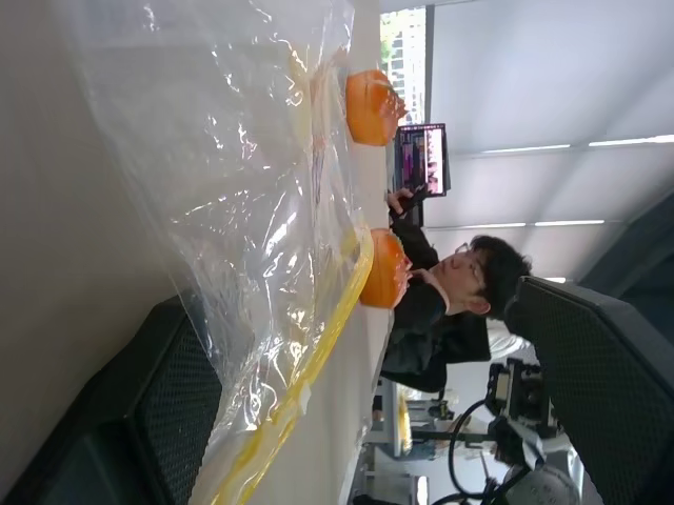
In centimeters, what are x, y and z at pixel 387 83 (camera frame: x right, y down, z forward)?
(4.0, -14.2, 34.2)

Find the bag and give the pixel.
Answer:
(262, 209)

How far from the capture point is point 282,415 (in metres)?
0.114

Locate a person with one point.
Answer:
(453, 305)

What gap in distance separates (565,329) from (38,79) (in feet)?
0.337

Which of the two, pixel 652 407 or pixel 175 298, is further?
pixel 175 298

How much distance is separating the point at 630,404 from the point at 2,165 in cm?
10.0

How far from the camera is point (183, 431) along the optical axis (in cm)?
7.1

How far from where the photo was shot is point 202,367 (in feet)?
0.261

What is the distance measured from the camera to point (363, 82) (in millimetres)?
336

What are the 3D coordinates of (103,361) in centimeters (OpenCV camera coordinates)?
(-4.0, 1.9, 7.1)

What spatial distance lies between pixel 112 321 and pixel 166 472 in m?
0.028

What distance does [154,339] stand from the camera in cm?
7.1

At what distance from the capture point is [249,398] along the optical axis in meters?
0.100

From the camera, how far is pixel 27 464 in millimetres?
61

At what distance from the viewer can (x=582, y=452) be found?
2.90 inches

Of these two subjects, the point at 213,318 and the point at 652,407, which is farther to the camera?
the point at 213,318

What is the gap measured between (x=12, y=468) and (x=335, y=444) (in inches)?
8.77
